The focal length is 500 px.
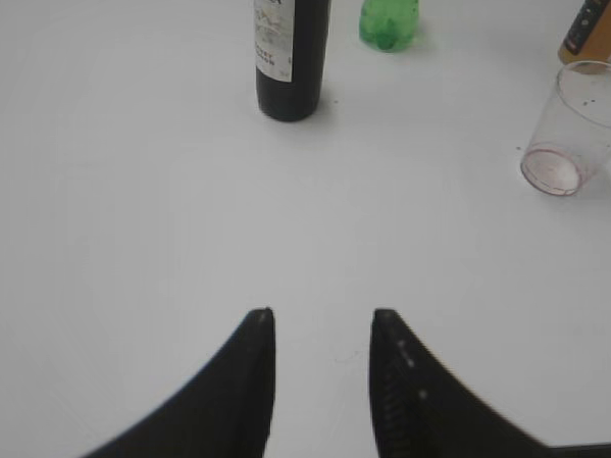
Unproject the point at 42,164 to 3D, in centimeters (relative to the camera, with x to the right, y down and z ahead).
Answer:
(-21.2, -5.2, 40.9)

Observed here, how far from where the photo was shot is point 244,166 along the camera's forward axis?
0.425 m

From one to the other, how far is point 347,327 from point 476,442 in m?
0.276

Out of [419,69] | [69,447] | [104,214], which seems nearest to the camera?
[69,447]

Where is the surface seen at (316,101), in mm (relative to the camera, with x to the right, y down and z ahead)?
(10, -119, 464)

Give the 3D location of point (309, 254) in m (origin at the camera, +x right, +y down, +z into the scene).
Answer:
(0.003, 0.019, 0.375)

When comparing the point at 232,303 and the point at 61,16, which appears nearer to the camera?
the point at 232,303

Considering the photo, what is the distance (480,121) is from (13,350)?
0.427 metres

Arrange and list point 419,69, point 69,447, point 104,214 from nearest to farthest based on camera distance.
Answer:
point 69,447 < point 104,214 < point 419,69

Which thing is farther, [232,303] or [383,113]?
[383,113]

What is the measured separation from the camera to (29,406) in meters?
0.298

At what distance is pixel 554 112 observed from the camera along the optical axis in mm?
392

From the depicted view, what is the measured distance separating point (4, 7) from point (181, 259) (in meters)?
0.390

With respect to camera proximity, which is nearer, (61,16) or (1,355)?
(1,355)

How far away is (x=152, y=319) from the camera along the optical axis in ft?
1.099

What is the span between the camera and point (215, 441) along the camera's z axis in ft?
0.227

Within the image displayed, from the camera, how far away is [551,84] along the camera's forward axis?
529 mm

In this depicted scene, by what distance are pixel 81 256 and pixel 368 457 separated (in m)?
0.234

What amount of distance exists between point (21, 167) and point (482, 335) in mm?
373

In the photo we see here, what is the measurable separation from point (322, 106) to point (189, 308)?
0.240m

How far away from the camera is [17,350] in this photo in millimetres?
317

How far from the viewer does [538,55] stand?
0.560 m

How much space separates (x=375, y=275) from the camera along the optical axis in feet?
1.206
